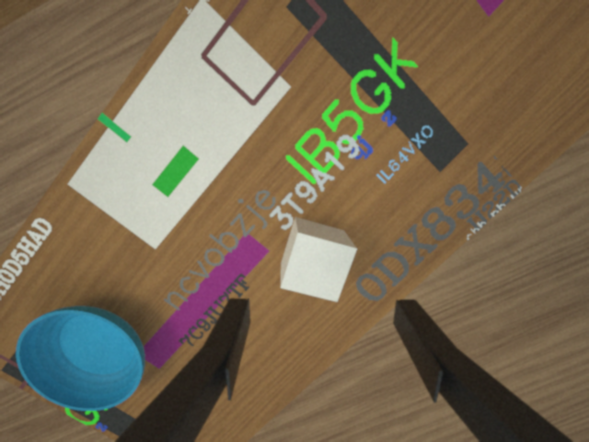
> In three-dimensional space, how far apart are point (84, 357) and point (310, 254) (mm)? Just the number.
202
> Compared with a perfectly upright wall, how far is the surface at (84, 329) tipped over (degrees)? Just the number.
90
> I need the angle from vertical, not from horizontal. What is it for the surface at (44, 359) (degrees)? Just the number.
40
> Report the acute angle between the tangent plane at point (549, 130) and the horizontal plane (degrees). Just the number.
0
